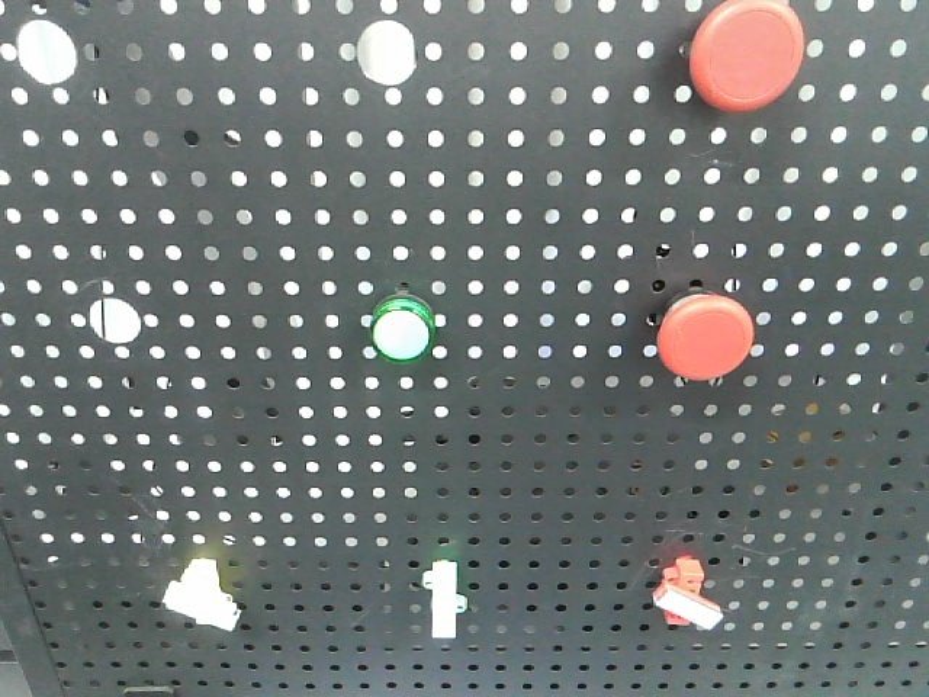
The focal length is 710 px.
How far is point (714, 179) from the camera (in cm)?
29.0
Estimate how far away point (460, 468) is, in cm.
35.0
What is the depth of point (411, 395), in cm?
33.2
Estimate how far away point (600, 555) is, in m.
0.375
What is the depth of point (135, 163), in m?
0.286
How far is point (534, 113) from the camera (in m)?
0.276
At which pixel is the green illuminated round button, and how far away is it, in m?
(402, 327), 0.302 m
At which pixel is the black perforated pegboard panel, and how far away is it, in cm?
(349, 347), 32.0 cm
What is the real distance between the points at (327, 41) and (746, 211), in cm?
18.0
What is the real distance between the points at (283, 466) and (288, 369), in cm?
5.4
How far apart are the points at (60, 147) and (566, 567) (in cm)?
30.6
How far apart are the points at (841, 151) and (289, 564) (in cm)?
32.4
